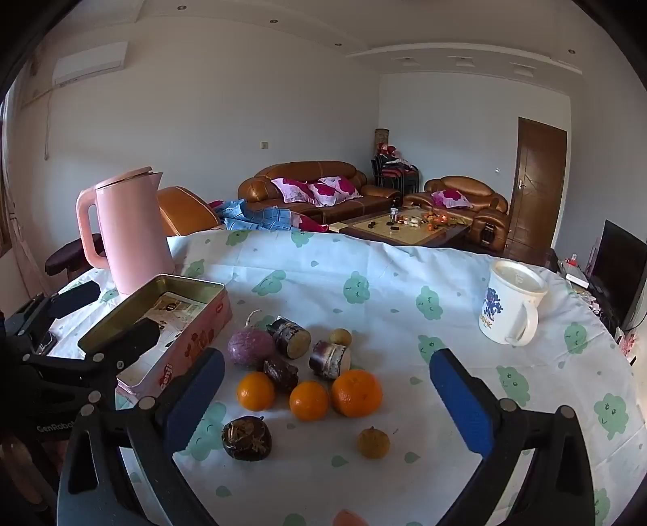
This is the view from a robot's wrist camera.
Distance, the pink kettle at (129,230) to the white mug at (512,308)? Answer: 59.7 cm
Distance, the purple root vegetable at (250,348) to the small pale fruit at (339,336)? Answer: 10.4 cm
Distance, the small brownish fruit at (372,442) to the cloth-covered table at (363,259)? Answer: 30.7 cm
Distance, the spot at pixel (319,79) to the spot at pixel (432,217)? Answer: 270.8 cm
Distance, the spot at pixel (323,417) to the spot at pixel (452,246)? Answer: 190.8 cm
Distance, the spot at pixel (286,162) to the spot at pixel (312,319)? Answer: 293.7 cm
